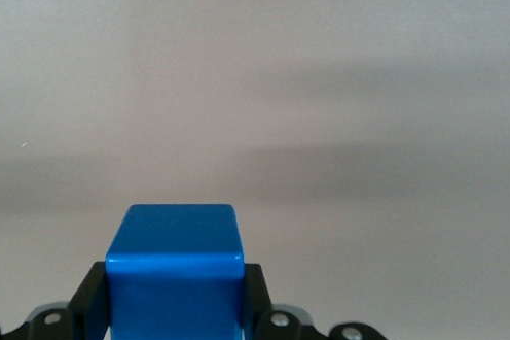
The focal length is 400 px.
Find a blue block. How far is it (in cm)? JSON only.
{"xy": [175, 262], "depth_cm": 13.9}
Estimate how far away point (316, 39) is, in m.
0.360
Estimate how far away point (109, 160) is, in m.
0.389
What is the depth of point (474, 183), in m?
0.400
